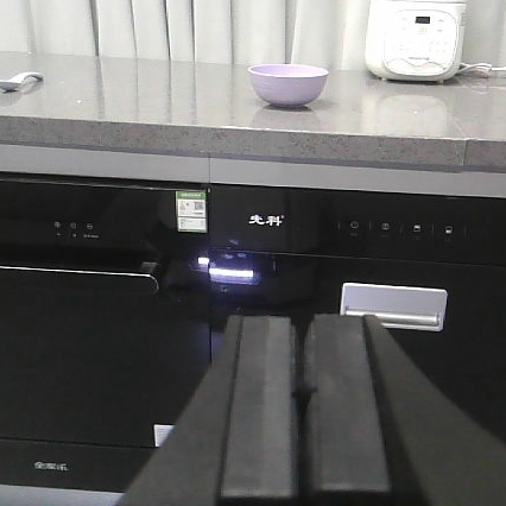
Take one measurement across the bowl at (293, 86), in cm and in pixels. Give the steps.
Actual size ≈ 11.7 cm
Opposite edges: (252, 86), (324, 86)
Apparent size = 324 - 252 = 72 px
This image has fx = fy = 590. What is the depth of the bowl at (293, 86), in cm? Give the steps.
Distance from the camera = focal length * actual size / apparent size = 590 * 11.7 / 72 = 95.9 cm
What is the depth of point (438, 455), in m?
0.070
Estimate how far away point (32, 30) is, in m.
1.456
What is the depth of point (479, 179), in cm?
84.8
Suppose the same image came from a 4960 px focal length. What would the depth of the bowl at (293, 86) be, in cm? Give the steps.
Distance from the camera = focal length * actual size / apparent size = 4960 * 11.7 / 72 = 806.0 cm
